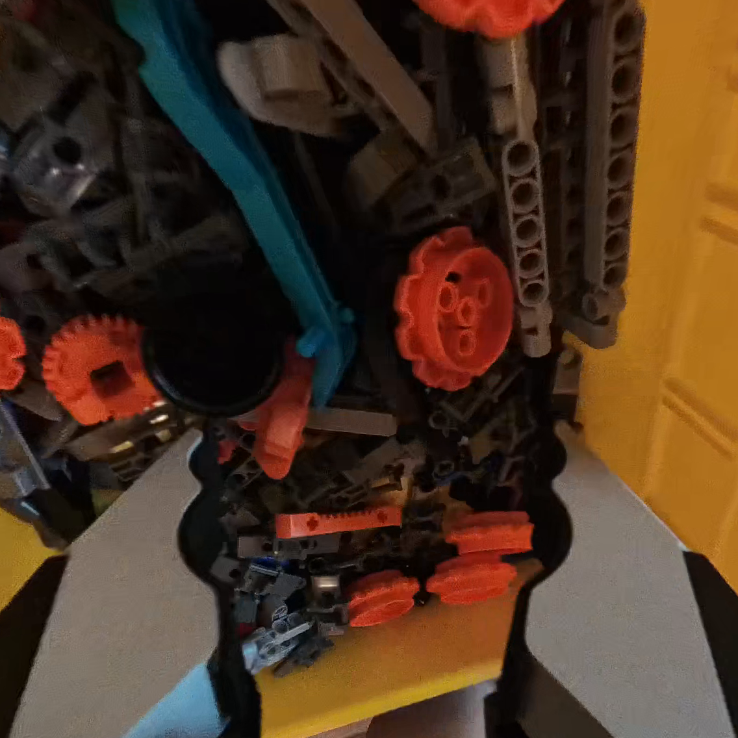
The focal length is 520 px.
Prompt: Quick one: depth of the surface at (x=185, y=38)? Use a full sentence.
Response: The estimated depth of the surface at (x=185, y=38) from the camera is 10.4 centimeters.

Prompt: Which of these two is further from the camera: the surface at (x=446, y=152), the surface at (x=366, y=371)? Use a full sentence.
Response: Out of the surface at (x=446, y=152) and the surface at (x=366, y=371), the one further from the camera is the surface at (x=366, y=371).

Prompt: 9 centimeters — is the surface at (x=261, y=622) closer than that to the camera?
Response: No

